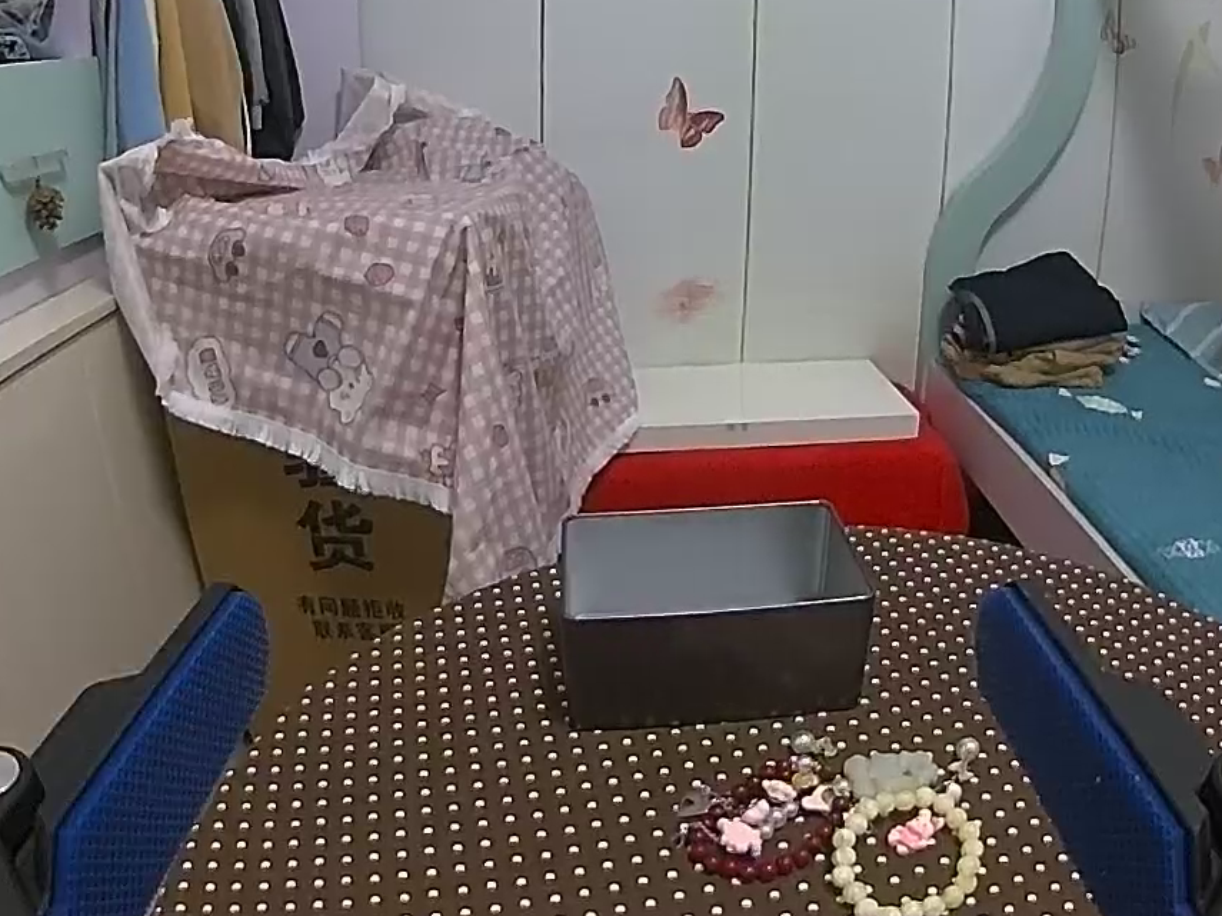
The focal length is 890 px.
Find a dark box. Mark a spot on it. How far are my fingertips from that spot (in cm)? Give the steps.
Where the fingertips would meet: pixel (627, 574), depth ≈ 13.1 cm
Dark box: pixel (692, 613), depth ≈ 37.4 cm
Forward = object depth - fingertip depth = 37.4 - 13.1 = 24.3 cm
Right of the fingertips ≈ 2.8 cm
Down from the fingertips ≈ 8.3 cm
Total distance = √(forward² + right² + down²) = √(24.3² + 2.8² + 8.3²) = 25.8 cm
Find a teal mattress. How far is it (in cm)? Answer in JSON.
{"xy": [1192, 479], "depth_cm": 115.3}
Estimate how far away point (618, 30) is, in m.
1.60
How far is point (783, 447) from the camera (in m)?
1.50
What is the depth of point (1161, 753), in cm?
6.9
